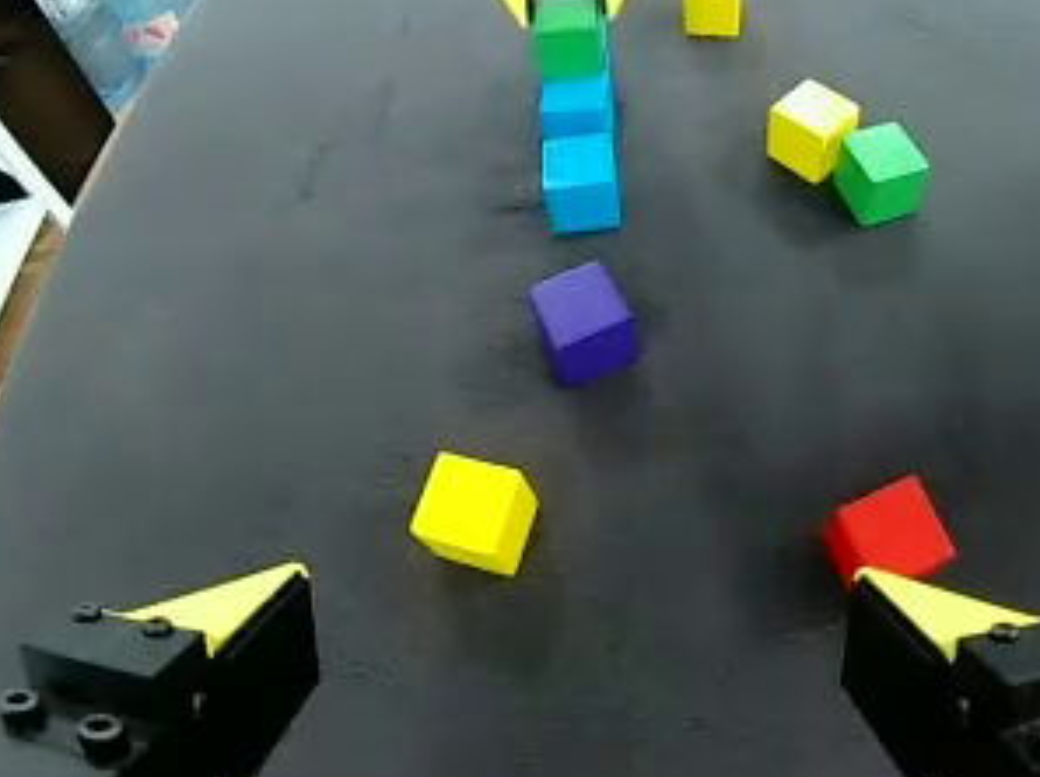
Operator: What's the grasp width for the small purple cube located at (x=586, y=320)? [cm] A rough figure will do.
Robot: 3 cm.
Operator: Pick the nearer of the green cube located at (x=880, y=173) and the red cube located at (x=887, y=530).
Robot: The red cube.
